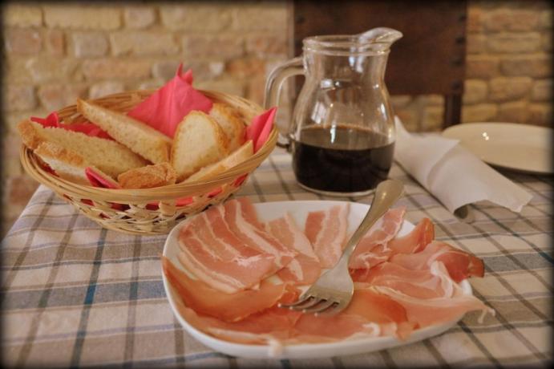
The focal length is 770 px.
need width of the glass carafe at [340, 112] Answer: about 0.135 meters
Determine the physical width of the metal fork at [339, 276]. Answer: about 0.022 meters
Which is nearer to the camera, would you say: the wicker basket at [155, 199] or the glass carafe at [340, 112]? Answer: the wicker basket
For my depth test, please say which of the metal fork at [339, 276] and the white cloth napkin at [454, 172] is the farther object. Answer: the white cloth napkin
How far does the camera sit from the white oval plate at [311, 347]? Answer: about 0.539 meters
